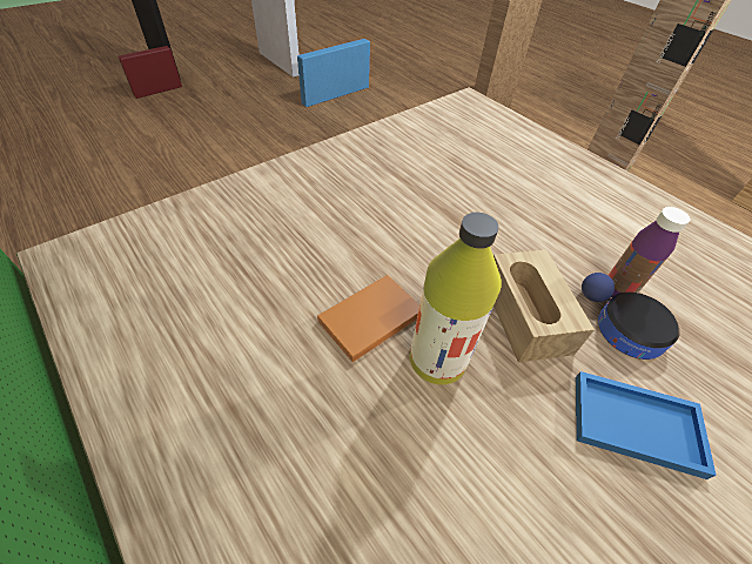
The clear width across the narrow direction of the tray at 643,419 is 6.6 cm.
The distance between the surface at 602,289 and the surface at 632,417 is 16.4 cm.
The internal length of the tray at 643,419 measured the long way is 11.7 cm.
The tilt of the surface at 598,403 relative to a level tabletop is 0 degrees.
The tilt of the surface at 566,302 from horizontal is 0 degrees.
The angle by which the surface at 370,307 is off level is 0 degrees.
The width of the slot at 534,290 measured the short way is 3.6 cm.
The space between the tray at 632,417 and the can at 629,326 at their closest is 4.8 cm.
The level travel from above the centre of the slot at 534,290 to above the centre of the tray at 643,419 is 17.2 cm.
